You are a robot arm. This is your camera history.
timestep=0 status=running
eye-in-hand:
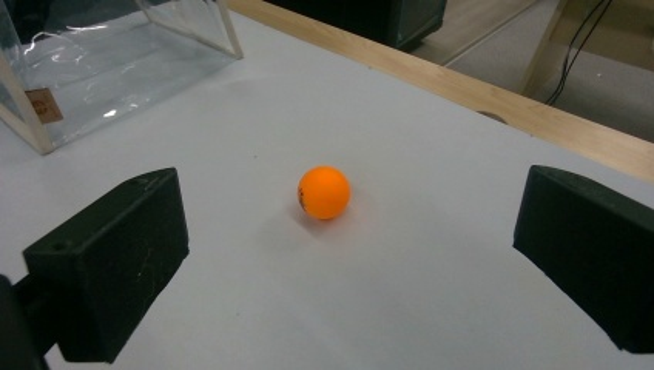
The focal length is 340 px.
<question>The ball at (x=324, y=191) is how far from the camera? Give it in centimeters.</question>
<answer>24.0</answer>
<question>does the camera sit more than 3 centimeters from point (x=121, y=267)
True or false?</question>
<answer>True.</answer>
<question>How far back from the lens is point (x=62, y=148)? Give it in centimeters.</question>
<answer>32.3</answer>
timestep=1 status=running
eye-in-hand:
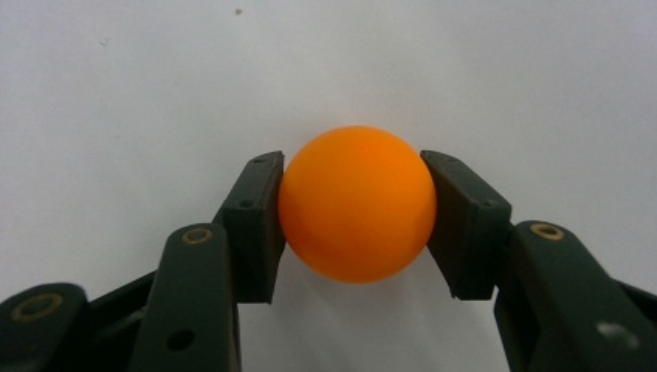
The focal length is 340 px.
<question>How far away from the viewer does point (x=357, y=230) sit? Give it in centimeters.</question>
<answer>8.0</answer>
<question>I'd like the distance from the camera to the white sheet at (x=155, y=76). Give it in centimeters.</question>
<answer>11.9</answer>
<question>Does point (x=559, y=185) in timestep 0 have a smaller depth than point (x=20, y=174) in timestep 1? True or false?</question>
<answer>True.</answer>
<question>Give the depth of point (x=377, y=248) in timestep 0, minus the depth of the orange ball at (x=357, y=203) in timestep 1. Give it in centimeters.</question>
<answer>16.3</answer>
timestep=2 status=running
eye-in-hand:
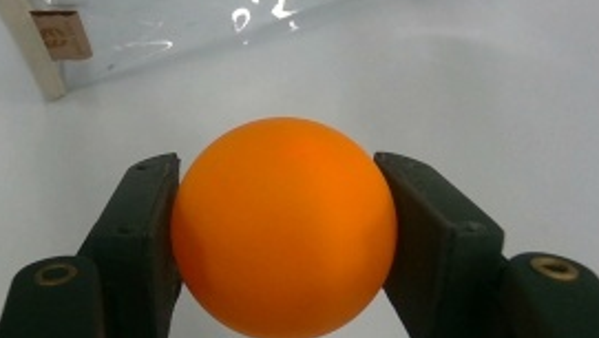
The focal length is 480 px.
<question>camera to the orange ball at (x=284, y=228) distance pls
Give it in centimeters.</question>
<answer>8.3</answer>
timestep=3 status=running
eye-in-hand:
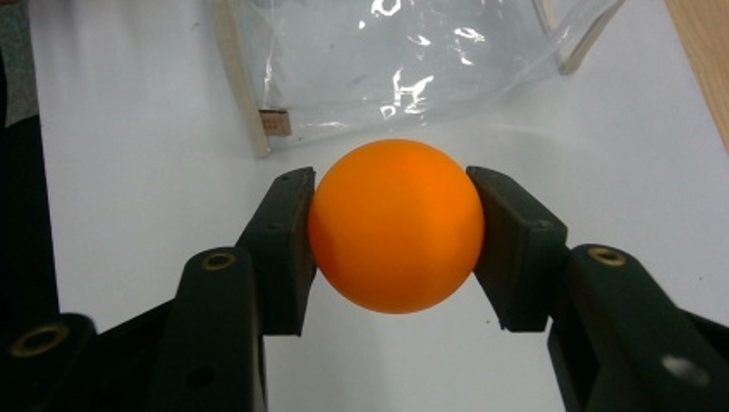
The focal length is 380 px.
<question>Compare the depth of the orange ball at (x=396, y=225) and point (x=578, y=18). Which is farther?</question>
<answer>point (x=578, y=18)</answer>
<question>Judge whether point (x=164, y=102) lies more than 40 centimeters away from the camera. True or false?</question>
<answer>False.</answer>
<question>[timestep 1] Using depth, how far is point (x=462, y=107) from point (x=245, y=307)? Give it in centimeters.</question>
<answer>10.2</answer>
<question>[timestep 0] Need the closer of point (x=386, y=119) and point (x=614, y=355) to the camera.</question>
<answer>point (x=614, y=355)</answer>
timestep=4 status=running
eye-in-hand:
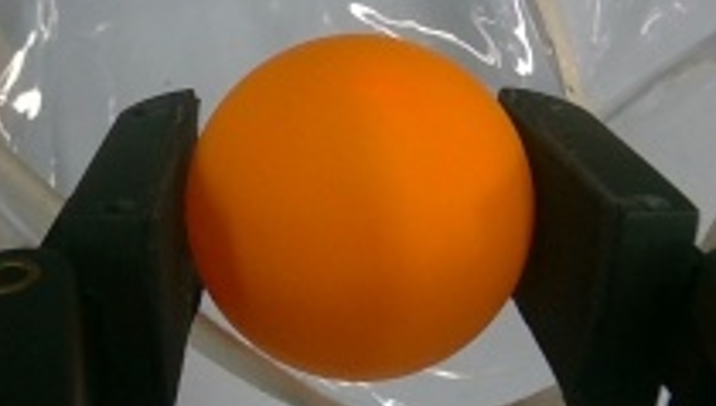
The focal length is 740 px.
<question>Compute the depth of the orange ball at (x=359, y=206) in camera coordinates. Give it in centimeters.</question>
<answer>8.4</answer>
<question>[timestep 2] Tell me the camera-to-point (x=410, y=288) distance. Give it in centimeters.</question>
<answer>9.0</answer>
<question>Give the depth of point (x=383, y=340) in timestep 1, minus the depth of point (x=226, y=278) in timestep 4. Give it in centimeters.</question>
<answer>2.5</answer>
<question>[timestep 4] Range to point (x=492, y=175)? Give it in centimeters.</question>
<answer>9.0</answer>
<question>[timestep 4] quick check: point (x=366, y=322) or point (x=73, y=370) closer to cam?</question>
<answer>point (x=73, y=370)</answer>
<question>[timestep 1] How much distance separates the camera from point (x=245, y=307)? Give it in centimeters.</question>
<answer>11.5</answer>
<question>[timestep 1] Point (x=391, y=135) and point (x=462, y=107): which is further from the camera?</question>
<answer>point (x=462, y=107)</answer>
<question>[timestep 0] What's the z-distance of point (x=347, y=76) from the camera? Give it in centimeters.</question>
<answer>40.7</answer>
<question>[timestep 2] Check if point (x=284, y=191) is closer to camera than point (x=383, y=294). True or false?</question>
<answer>True.</answer>
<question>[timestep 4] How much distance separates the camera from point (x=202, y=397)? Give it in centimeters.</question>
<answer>29.9</answer>
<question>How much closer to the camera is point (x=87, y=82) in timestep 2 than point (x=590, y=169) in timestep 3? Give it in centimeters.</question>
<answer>4.3</answer>
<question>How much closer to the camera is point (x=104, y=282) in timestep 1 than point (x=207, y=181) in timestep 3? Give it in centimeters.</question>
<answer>15.9</answer>
